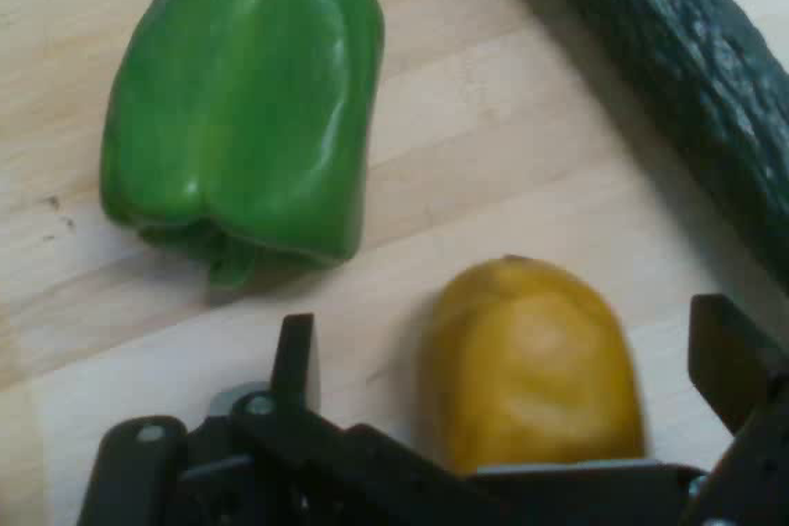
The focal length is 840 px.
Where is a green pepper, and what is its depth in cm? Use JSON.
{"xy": [245, 107], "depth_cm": 19.6}
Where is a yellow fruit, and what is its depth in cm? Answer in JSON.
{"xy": [533, 365], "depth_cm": 18.5}
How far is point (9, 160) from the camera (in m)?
0.256
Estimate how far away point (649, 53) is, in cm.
22.7
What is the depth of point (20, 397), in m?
0.245
